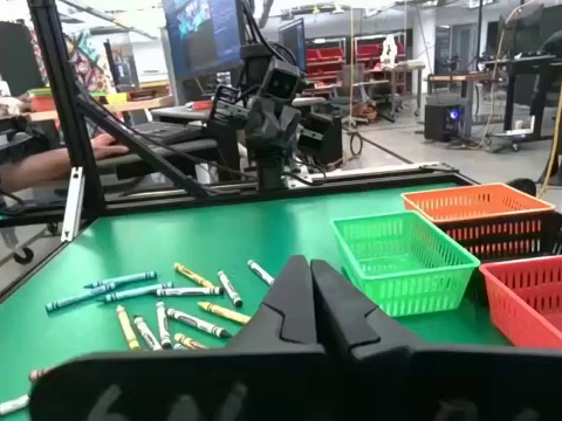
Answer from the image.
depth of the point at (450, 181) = 0.744 meters
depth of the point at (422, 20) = 3.943 meters
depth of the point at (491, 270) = 0.350 meters
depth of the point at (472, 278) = 0.373 meters
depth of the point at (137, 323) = 0.406 meters
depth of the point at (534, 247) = 0.449 meters
